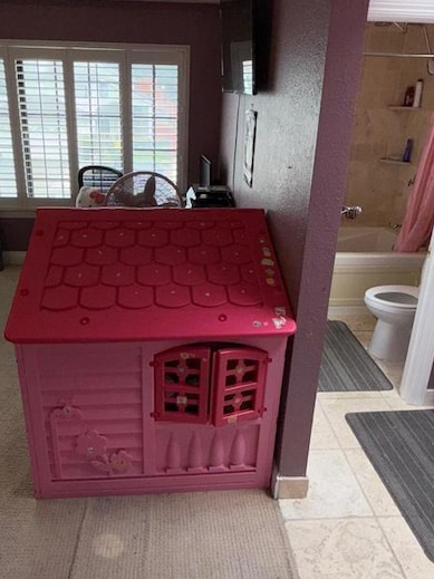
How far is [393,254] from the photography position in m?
3.59

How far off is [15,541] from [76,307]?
952mm

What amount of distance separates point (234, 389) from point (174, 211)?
0.85 metres

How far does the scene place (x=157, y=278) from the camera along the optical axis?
1.85 metres

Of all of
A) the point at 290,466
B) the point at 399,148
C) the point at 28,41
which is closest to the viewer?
the point at 290,466

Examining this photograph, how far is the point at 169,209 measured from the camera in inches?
82.0

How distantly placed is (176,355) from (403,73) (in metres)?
3.62

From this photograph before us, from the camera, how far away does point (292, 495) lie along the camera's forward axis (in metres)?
2.07

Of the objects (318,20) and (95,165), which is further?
(95,165)

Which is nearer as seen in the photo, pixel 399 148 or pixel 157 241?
pixel 157 241

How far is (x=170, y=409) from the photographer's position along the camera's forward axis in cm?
188

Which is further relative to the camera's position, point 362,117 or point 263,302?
point 362,117

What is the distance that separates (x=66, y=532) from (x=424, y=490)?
158 cm

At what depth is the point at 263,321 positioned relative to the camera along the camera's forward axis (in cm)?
174

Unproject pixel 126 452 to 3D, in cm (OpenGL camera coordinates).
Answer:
(-38, -68, -193)

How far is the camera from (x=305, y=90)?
1545mm

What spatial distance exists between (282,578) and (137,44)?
3790 millimetres

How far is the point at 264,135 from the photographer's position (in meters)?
2.19

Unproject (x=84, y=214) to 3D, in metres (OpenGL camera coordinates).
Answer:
(-0.62, 0.35, -2.03)

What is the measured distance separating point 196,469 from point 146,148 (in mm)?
2926

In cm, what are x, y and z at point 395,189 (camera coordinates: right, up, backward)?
(171, 98, -434)

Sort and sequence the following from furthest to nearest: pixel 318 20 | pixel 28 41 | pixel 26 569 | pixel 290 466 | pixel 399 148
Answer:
pixel 399 148, pixel 28 41, pixel 290 466, pixel 26 569, pixel 318 20

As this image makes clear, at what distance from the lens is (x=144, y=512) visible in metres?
1.96
